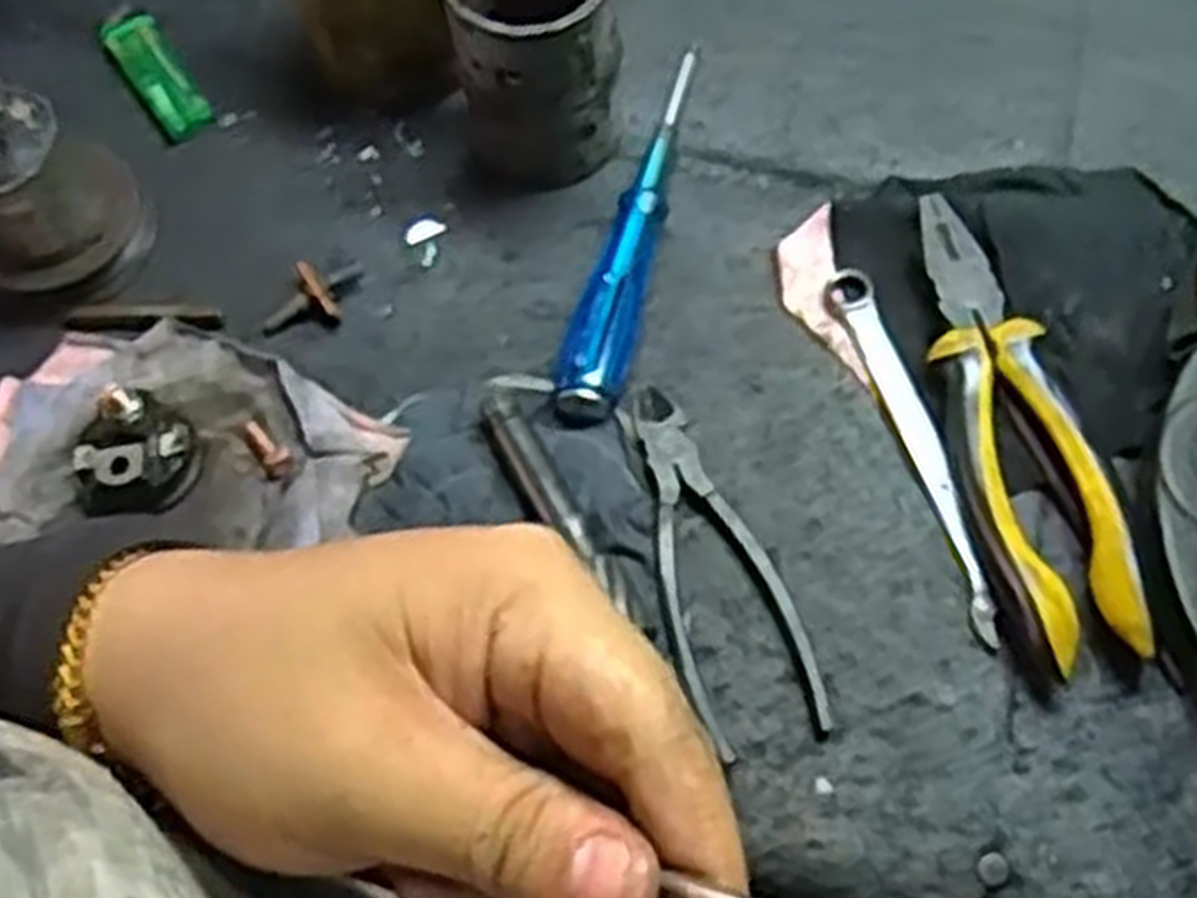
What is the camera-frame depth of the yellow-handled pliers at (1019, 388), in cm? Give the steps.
Opposite edges: (927, 196), (1081, 662)
True size across the line of sight ≈ 18.6 cm
Apparent size = √((1081 − 927)² + (662 − 196)²) = 491 px
Focal length ≈ 1410 px
Distance from the camera = focal length × true size / apparent size = 1410 × 18.6 / 491 = 53.4 cm
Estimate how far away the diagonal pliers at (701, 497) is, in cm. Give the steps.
Opposite edges: (670, 402), (814, 736)
True size across the line of sight ≈ 13.6 cm
Apparent size = √((814 − 670)² + (736 − 402)²) = 364 px
Distance from the camera = focal length × true size / apparent size = 1410 × 13.6 / 364 = 52.7 cm
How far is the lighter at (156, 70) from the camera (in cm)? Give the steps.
Opposite edges: (114, 15), (194, 137)
True size across the line of sight ≈ 6.7 cm
Apparent size = √((194 − 114)² + (137 − 15)²) = 146 px
Distance from the camera = focal length × true size / apparent size = 1410 × 6.7 / 146 = 64.7 cm
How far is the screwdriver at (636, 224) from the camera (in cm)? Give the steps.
Opposite edges: (684, 53), (593, 424)
True size across the line of sight ≈ 16.0 cm
Apparent size = √((684 − 593)² + (424 − 53)²) = 382 px
Distance from the camera = focal length × true size / apparent size = 1410 × 16.0 / 382 = 59.1 cm
